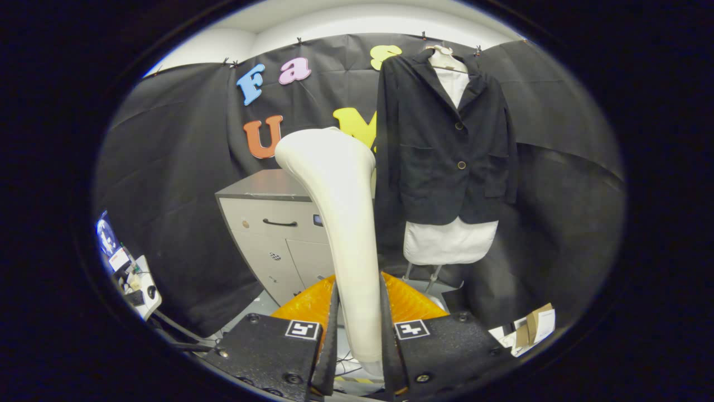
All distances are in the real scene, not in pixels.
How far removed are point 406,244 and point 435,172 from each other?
26.9 cm

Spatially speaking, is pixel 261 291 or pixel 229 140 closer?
pixel 229 140

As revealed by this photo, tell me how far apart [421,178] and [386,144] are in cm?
14.1

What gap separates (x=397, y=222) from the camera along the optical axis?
57.3cm

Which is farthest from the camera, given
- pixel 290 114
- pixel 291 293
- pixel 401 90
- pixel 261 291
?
pixel 261 291

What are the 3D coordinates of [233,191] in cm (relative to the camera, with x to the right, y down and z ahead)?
(-36.8, -3.9, 41.6)

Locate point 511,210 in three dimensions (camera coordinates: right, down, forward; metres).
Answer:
(0.782, 0.043, 0.697)

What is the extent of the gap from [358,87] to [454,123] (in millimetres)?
623

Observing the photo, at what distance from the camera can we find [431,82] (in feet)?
1.07

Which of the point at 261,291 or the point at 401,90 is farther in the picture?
the point at 261,291

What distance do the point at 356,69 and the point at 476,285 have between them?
1.70 m

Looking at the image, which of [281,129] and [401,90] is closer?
[401,90]

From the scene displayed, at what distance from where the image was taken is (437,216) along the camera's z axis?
47.2 cm

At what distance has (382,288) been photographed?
0.11m

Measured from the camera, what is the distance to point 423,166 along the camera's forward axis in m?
0.44

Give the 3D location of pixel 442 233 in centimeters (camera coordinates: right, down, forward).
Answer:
(24.1, 10.3, 49.4)

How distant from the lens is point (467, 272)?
1.10m

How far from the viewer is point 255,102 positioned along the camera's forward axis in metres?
0.75

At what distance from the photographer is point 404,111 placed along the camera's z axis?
0.40m

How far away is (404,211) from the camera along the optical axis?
1.707 feet

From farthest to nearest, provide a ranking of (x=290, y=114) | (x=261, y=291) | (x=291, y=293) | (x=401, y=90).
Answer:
(x=261, y=291)
(x=290, y=114)
(x=291, y=293)
(x=401, y=90)

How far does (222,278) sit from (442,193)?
1.42 meters

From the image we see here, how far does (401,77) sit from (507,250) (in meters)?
1.02
